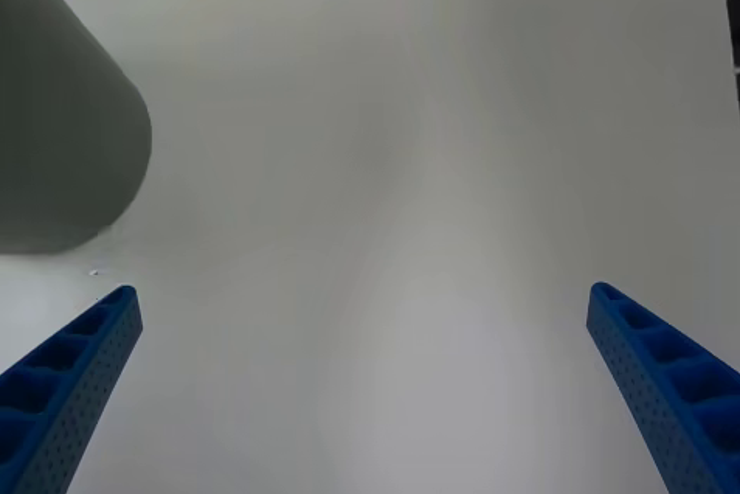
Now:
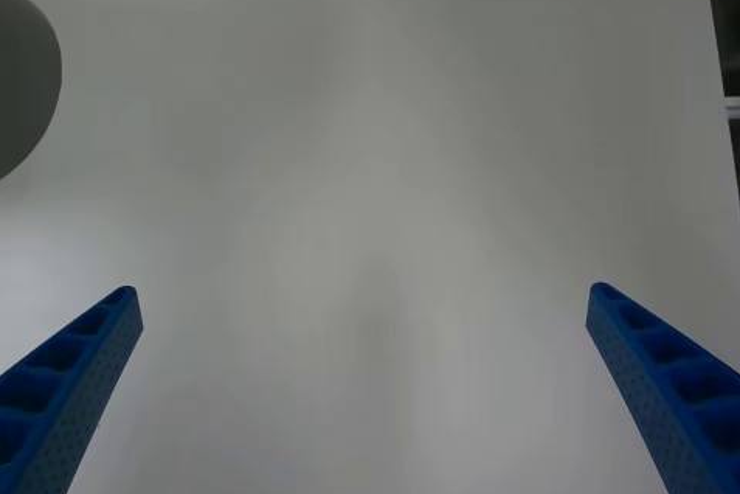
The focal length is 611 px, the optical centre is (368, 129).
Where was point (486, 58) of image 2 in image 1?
[539, 161]
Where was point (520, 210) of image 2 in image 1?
[566, 304]
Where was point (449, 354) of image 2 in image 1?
[496, 435]
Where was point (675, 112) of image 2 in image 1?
[708, 223]
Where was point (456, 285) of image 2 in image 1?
[506, 369]
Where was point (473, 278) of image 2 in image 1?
[522, 365]
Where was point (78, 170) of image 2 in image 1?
[161, 236]
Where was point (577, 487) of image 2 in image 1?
out of view
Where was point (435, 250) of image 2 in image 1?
[487, 336]
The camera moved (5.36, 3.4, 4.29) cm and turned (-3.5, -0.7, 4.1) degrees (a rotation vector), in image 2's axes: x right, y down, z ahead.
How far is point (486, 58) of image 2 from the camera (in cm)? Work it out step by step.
Match in image 1: (539, 161)
Lens distortion: small
Corrected for the turn = (539, 161) rotated by (3.5, 0.7, -4.1) degrees = (547, 111)
Parallax in x = 547 - 486 = 61 px
Pixels from centre = 547 - 368 = 179 px
Depth = (focal length × move right - pixels from centre × move ahead) / parallax = (611 × 5.36 - 179 × 4.29) / 61 = (3274.96 - 767.91) / 61 = 2507.05 / 61 = 41.1 cm
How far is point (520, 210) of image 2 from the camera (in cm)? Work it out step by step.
Match in image 1: (566, 304)
Lens distortion: small
Corrected for the turn = (566, 304) rotated by (3.5, 0.7, -4.1) degrees = (582, 250)
Parallax in x = 582 - 520 = 62 px
Pixels from centre = 582 - 368 = 214 px
Depth = (focal length × move right - pixels from centre × move ahead) / parallax = (611 × 5.36 - 214 × 4.29) / 62 = (3274.96 - 918.06) / 62 = 2356.9 / 62 = 38.0 cm
